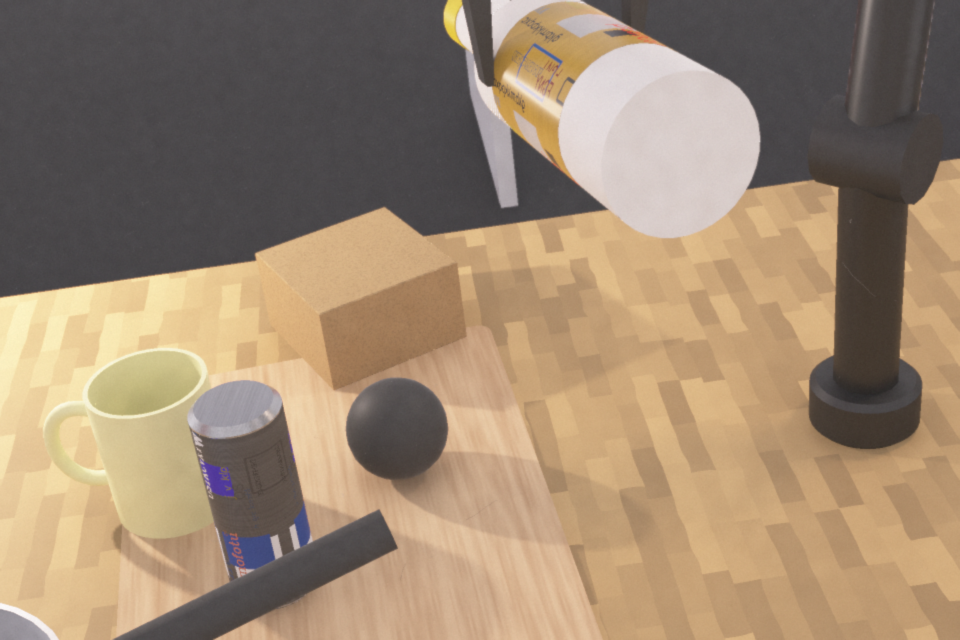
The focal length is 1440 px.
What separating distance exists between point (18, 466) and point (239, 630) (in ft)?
0.855

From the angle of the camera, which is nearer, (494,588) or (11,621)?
(11,621)

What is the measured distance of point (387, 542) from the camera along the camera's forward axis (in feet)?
2.335

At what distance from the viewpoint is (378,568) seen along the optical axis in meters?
0.871

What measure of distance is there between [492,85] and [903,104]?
33.2 cm

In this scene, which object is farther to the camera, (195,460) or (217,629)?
(195,460)

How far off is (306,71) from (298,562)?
3311 mm

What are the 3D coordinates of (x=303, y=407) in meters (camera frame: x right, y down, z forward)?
(-0.126, 0.062, 1.026)

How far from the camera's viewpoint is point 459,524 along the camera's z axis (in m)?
0.898

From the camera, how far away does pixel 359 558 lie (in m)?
0.710

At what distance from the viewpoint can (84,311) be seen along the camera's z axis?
118.4 cm

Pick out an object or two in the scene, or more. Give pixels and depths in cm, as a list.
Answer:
- can (249, 474): 79.3 cm
- ball (396, 428): 90.1 cm

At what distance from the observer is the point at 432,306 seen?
41.49 inches

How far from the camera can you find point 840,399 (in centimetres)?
91.2

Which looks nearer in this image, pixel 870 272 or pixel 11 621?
pixel 11 621

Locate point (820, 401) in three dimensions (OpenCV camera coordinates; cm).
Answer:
(21.9, 5.2, 92.2)

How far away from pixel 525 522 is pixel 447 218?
7.266 feet

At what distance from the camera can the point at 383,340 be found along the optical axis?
1.044 metres
